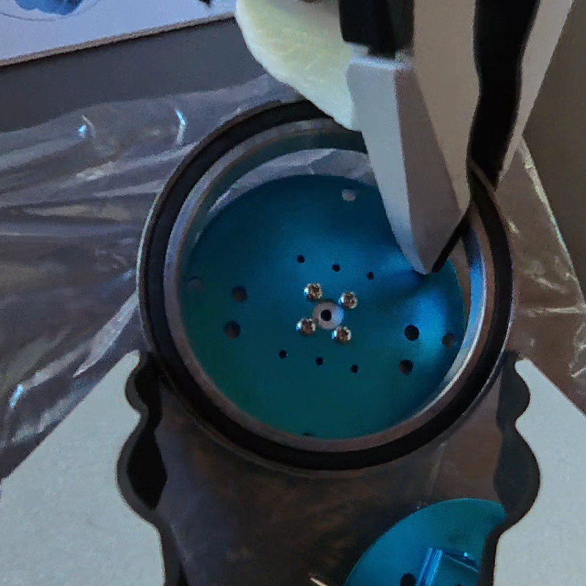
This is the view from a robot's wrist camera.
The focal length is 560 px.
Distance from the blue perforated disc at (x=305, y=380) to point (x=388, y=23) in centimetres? 8.3
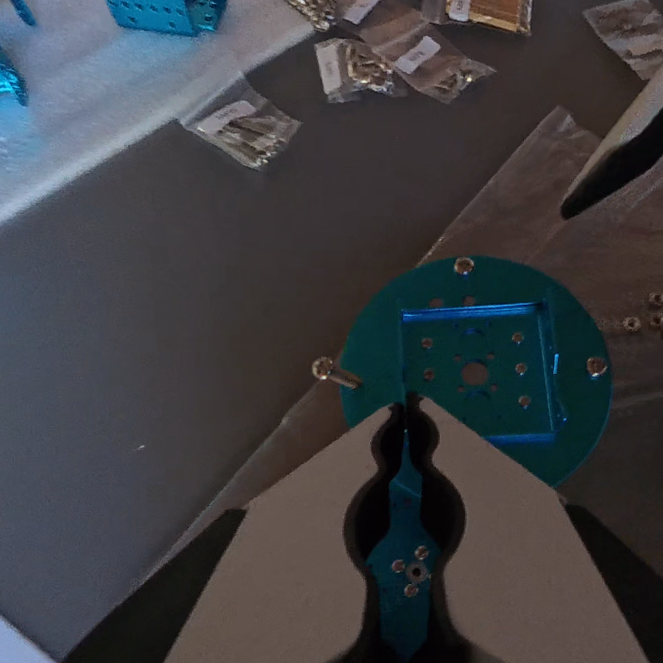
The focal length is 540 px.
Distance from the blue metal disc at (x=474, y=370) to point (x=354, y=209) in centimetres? 14.3
